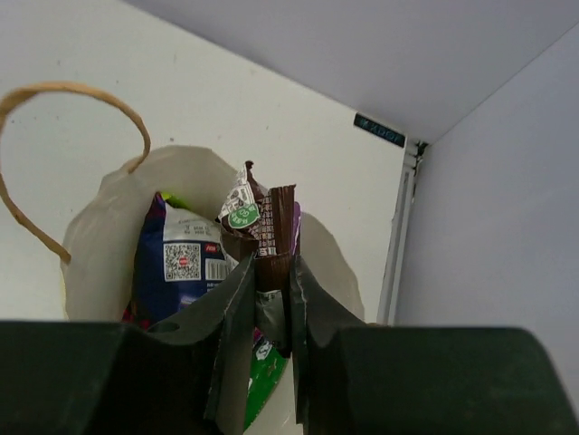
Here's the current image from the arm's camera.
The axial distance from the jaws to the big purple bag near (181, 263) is 0.08 metres.
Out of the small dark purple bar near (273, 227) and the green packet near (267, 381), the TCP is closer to the small dark purple bar.
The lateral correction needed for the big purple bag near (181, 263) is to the left.
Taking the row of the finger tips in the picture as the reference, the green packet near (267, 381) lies below it.
